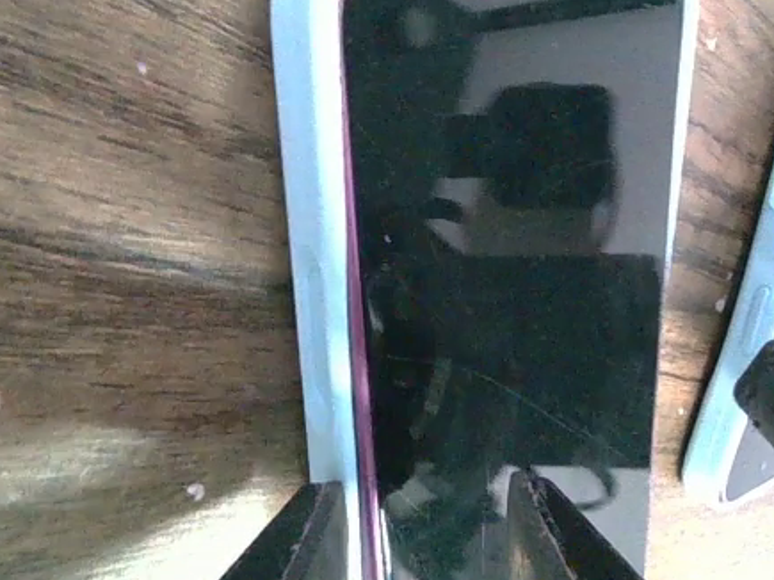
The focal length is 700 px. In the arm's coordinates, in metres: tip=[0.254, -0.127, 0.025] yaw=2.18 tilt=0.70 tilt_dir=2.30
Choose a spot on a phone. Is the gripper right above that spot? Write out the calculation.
Phone: at (484, 47)
Spot straight below the gripper: (394, 494)
Error right in the picture: about 0.019 m
Error up in the picture: about 0.061 m
Picture right, in the arm's axes = (cos(yaw), sin(yaw)) = (cos(2.18), sin(2.18)) = (-0.572, 0.820)
Picture up, in the arm's axes = (-sin(yaw), cos(yaw)) = (-0.820, -0.572)
Move = error right * picture right + error up * picture up = 0.019 * (-0.572, 0.820) + 0.061 * (-0.820, -0.572) = (-0.061, -0.019) m
Goal = tip + move = (0.254, -0.127) + (-0.061, -0.019) = (0.193, -0.146) m
Length of the move = sqrt((-0.061)^2 + (-0.019)^2) = 0.064 m
Lined up (within 0.02 m)? 0.064 >= 0.02, so no
